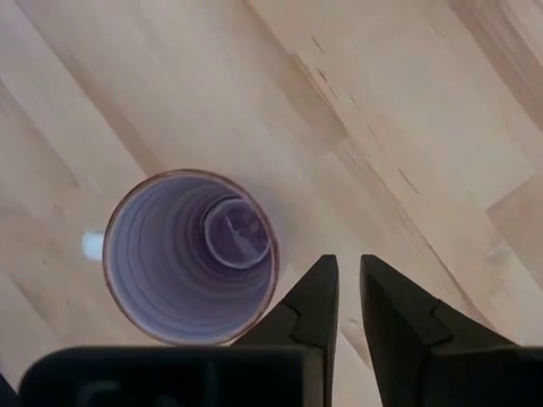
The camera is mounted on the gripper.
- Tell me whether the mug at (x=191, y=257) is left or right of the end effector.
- left
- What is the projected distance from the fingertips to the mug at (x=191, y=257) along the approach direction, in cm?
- about 12.2 cm
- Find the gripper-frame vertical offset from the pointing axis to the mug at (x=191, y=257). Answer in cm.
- 6.3 cm down
